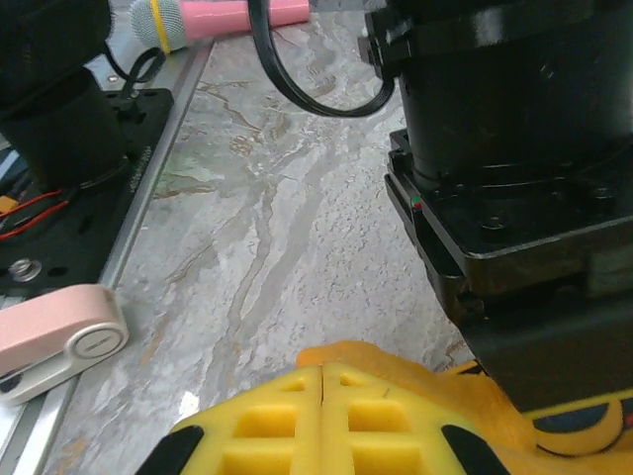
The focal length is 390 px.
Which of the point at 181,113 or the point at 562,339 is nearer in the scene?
the point at 562,339

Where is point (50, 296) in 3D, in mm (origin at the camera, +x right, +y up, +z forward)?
(-120, -26, 171)

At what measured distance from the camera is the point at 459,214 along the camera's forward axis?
0.090 meters

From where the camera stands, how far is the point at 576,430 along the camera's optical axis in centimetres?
14.7

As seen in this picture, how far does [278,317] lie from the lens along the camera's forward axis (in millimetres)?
196

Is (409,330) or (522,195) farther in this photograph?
(409,330)

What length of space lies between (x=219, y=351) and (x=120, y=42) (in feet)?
1.272

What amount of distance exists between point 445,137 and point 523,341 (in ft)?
0.177

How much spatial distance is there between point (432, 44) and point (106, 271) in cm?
21.2

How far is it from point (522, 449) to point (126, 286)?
0.204 m

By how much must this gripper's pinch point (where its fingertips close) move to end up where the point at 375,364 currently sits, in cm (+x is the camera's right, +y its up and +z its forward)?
(2.2, -1.6, 6.4)

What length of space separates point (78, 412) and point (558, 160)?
20.7 centimetres

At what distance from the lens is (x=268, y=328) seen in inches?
7.59

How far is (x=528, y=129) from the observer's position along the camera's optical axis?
8.5cm

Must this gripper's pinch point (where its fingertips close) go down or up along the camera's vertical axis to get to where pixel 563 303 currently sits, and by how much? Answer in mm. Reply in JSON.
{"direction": "up", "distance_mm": 20}

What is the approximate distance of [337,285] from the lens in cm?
20.6

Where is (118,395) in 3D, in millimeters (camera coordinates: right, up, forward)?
(-92, -72, 176)

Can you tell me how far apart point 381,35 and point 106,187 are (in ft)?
0.729

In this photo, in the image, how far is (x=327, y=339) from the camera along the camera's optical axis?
0.187m

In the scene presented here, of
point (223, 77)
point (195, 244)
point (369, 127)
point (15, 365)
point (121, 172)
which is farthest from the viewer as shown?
point (223, 77)

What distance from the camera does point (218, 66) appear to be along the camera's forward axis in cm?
36.6

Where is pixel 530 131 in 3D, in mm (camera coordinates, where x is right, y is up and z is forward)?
(47, 24, 85)

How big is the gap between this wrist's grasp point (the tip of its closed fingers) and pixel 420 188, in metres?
0.061

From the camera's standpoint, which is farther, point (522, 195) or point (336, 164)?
point (336, 164)

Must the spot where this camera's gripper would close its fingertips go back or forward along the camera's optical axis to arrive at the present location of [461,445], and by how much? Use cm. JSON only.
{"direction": "back", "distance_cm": 3.6}

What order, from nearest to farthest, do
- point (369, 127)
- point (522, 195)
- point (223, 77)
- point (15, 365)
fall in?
1. point (522, 195)
2. point (15, 365)
3. point (369, 127)
4. point (223, 77)

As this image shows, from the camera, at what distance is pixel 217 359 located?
0.184m
